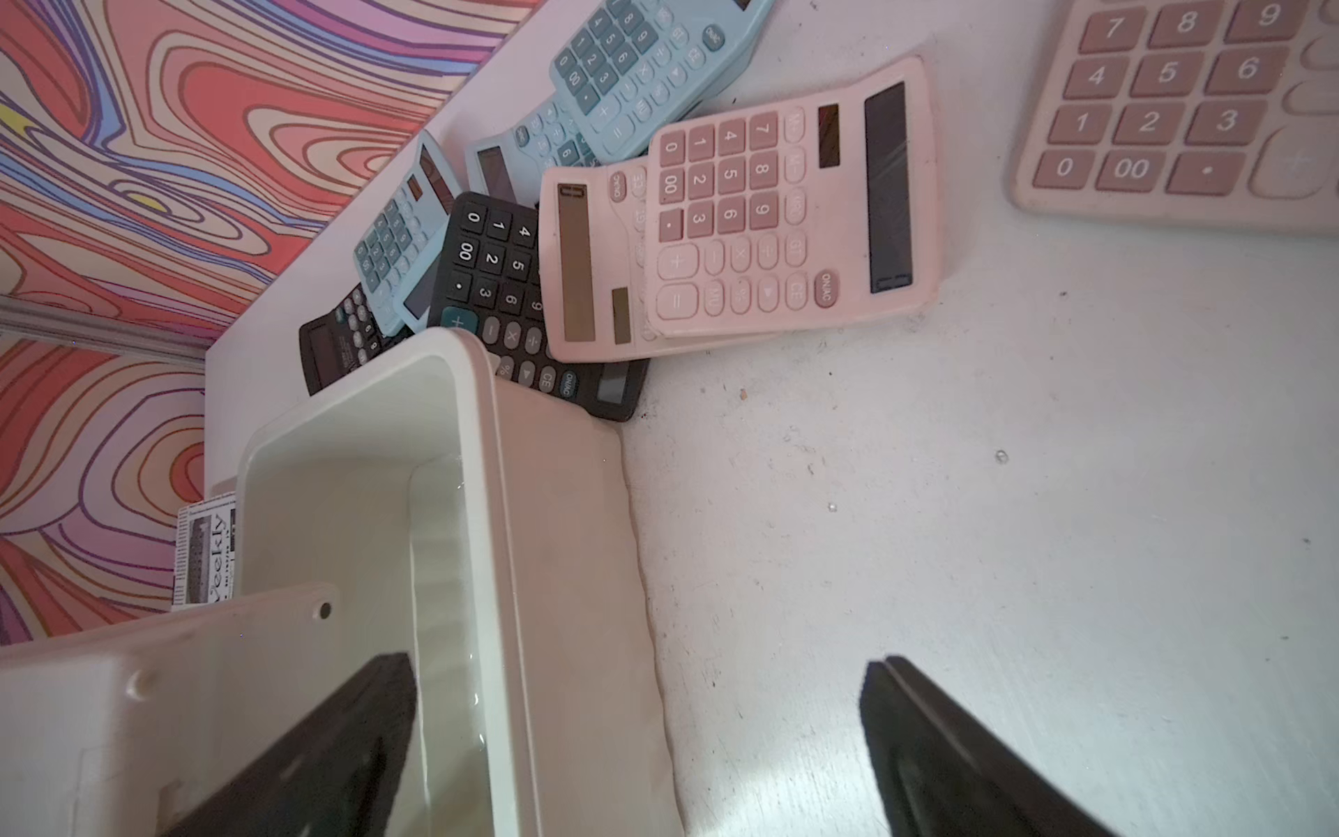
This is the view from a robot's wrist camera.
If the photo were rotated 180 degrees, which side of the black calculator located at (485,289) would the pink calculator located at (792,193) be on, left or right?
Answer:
left
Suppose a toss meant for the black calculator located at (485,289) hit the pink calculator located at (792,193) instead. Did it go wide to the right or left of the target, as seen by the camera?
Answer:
right
